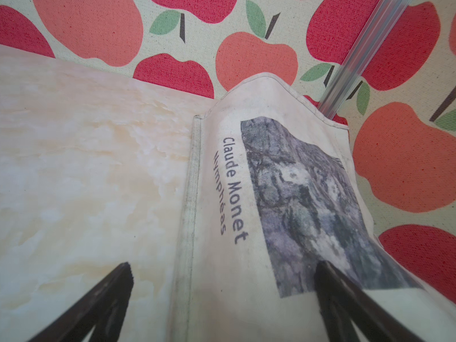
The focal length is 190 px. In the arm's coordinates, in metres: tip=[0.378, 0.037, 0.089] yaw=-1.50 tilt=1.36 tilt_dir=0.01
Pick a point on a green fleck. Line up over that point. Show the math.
Green fleck: pixel (166, 22)
Where the gripper would land: (198, 313)
Offset right in the picture: about -0.117 m
Offset up in the picture: about 0.411 m
Picture right, in the arm's axes = (cos(yaw), sin(yaw)) = (cos(-1.50), sin(-1.50)) = (0.071, -0.997)
Picture up, in the arm's axes = (-sin(yaw), cos(yaw)) = (0.997, 0.071)
Move = offset right * picture right + offset up * picture up = -0.117 * (0.071, -0.997) + 0.411 * (0.997, 0.071) = (0.401, 0.146) m
Goal = tip + move = (0.378, 0.037) + (0.401, 0.146) = (0.779, 0.183) m
Distance to move = sqrt(0.401^2 + 0.146^2) = 0.427 m
Already lined up (within 0.02 m)? 0.427 >= 0.02, so no
